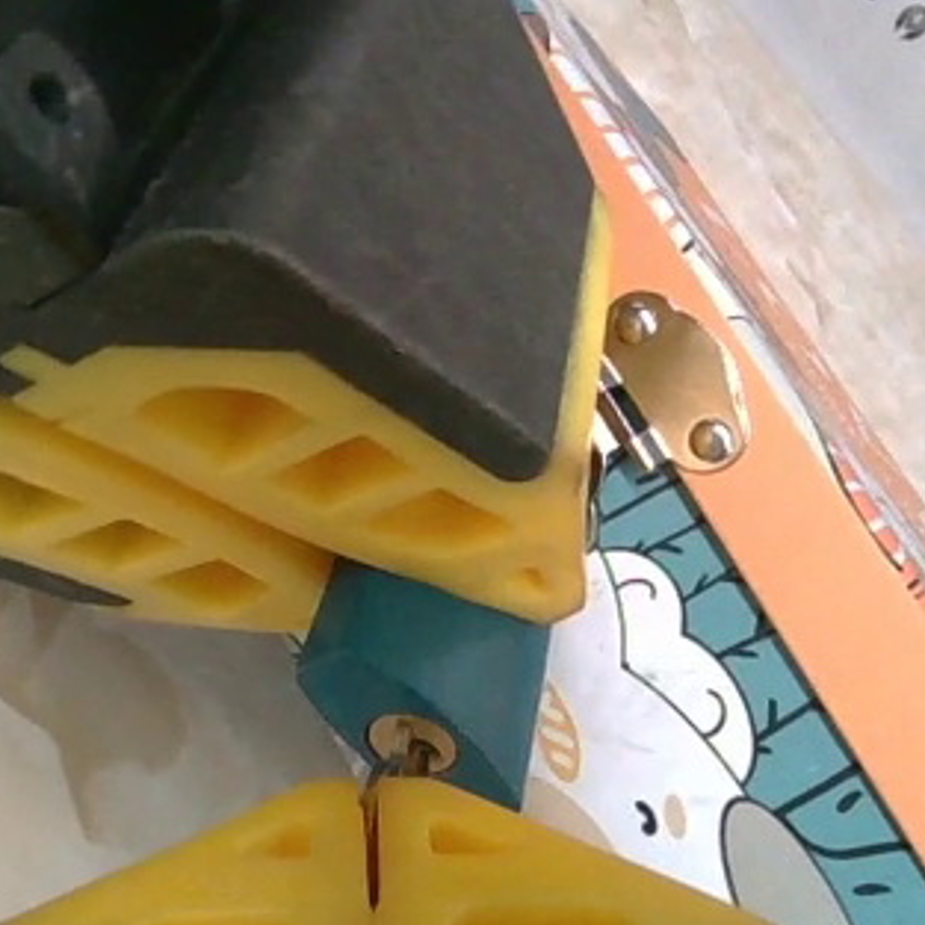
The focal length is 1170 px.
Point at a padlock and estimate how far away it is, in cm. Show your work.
Pixel: (444, 681)
Endpoints: (300, 648), (537, 714)
Size in pixels = √((537 - 300)² + (714 - 648)²) = 246 px
Actual size ≈ 2.4 cm
Depth = focal length × actual size / size in pixels = 1170 × 2.4 / 246 = 11.4 cm
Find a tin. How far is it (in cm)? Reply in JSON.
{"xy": [802, 693], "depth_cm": 13.1}
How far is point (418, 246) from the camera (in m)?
0.08
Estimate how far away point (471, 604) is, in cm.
11.0
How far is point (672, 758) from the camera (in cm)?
13.6
